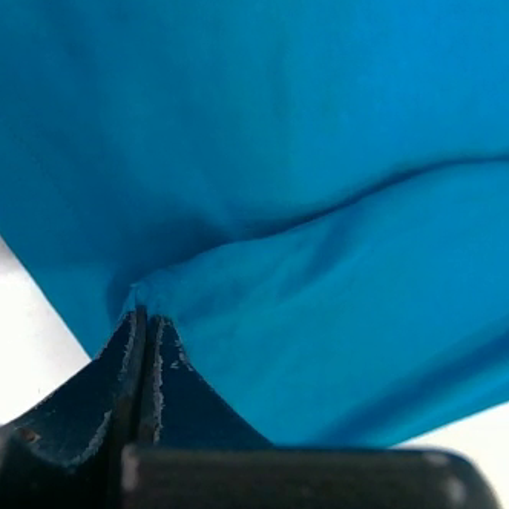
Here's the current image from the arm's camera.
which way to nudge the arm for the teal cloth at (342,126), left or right right
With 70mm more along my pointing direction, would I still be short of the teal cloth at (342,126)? No.
